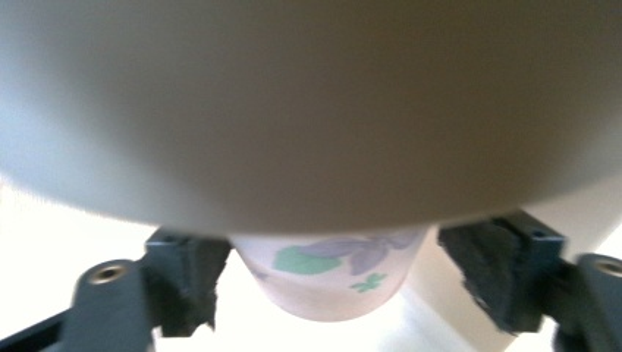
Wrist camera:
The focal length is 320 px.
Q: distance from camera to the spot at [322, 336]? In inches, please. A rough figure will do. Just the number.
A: 7
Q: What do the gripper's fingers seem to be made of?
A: They seem to be made of dark plastic or rubber, with metal fasteners.
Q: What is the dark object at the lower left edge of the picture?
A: It appears to be one of the gripper's dark fingers or jaws.
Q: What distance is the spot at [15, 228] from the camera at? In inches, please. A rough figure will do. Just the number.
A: 10
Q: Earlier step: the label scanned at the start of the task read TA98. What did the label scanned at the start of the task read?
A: TA98
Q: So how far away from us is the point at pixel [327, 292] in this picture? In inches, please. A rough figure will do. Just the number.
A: 3
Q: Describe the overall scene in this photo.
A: A large, blurry, pale grey rounded shape fills the top of the view, very close to the camera. Below it, a light-coloured cup-like object with a floral pattern sits between two dark gripper fingers. The background is bright and mostly white.
